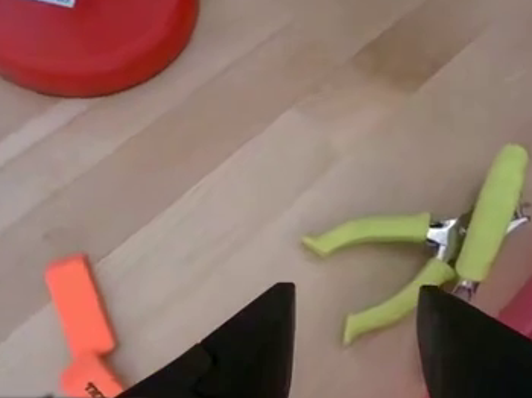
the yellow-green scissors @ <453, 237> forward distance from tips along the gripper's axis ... 0.173 m.
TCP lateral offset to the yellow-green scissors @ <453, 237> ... 0.075 m to the right.
